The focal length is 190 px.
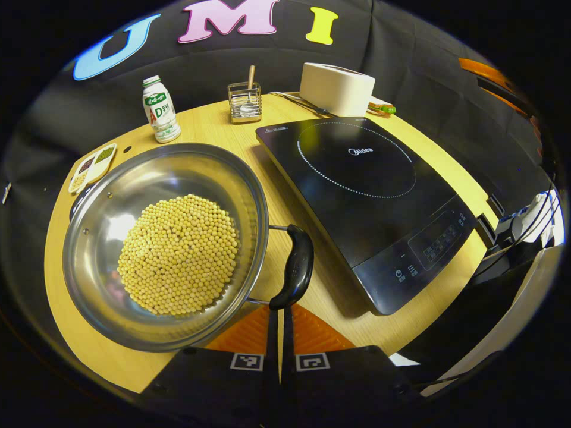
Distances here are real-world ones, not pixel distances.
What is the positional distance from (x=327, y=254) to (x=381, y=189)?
0.12m

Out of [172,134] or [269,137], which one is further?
[172,134]

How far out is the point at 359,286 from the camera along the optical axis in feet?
0.53

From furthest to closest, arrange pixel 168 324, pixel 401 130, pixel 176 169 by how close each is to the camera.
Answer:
pixel 401 130 → pixel 176 169 → pixel 168 324

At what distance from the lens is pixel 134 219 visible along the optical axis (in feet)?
0.73

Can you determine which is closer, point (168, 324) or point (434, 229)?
point (168, 324)

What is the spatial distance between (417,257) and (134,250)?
0.36 meters

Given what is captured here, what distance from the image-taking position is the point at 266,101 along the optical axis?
1.641ft

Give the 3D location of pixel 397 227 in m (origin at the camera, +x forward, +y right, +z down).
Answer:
(0.194, 0.130, 0.017)

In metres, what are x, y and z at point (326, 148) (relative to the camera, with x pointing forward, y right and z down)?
(0.269, 0.062, -0.113)

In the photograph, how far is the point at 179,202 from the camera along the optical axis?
24.6cm

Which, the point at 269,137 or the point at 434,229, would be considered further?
the point at 269,137

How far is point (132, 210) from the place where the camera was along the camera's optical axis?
0.22m

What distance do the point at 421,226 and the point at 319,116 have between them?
404 mm

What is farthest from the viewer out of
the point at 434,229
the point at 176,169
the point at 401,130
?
the point at 401,130

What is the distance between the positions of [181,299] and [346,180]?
0.850ft

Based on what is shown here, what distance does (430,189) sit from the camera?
232 mm

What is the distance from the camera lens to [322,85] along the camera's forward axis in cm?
40.2

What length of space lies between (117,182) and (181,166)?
0.11 m

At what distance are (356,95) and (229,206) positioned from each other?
1.424 ft

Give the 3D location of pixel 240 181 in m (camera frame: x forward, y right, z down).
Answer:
(0.213, -0.052, -0.043)

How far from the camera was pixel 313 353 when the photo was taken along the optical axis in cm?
6.8

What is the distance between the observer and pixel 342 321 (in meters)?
0.18
